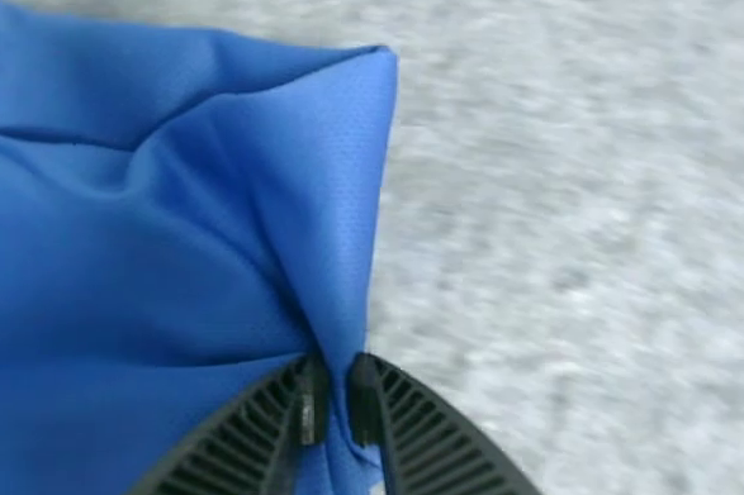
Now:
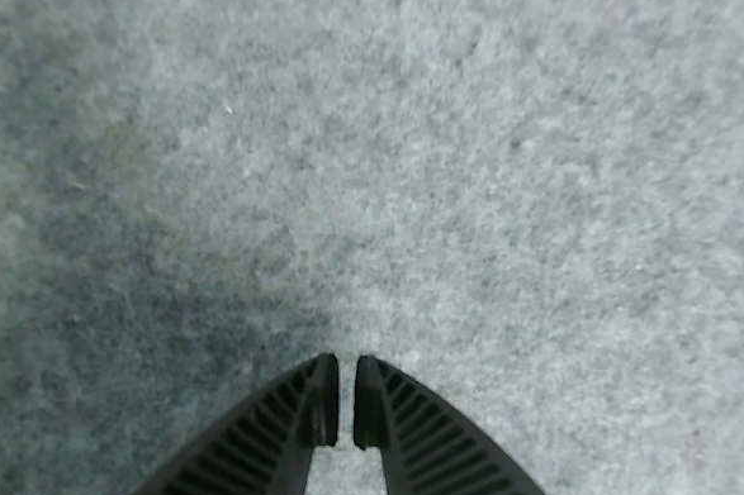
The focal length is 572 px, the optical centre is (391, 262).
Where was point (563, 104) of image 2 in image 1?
out of view
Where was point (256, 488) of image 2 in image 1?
on the gripper
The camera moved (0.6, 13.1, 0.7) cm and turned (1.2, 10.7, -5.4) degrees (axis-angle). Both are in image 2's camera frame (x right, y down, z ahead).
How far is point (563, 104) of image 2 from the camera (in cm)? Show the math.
Same point in image 1: out of view, so can't triangulate
Estimated depth: about 15.8 cm
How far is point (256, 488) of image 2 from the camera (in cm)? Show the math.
Same point in image 1: it moves with the camera, so can't triangulate
Estimated depth: about 9.2 cm
